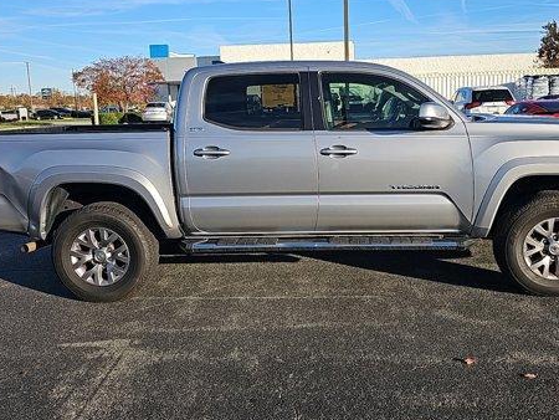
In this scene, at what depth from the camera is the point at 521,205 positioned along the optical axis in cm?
448

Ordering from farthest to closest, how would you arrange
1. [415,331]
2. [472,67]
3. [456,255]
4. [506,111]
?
[472,67], [506,111], [456,255], [415,331]

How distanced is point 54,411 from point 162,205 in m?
1.87

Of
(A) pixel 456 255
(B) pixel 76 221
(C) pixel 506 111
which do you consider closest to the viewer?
(B) pixel 76 221

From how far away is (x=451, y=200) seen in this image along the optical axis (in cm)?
450

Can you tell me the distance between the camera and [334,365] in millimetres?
3567

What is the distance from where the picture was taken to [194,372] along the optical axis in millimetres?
3597

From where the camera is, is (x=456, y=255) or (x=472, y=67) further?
(x=472, y=67)

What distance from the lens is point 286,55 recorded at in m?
54.4

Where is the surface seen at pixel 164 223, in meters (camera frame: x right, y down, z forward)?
(-0.95, 0.10, 4.76)

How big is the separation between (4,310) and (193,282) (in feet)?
5.03

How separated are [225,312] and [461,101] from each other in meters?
18.1

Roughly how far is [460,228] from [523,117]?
4.13 ft

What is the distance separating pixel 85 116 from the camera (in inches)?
2294

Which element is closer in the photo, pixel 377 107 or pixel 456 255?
pixel 377 107

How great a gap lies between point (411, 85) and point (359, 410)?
8.93 ft

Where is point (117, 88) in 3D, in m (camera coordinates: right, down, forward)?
(-14.79, -11.13, 52.29)

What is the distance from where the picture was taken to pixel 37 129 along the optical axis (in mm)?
5139

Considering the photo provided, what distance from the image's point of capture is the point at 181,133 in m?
4.66

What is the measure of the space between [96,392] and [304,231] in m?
2.04

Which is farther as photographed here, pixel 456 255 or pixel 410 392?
pixel 456 255

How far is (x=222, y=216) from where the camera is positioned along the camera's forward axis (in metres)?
4.73

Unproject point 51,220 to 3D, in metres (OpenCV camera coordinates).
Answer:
(-1.91, 0.08, 4.90)
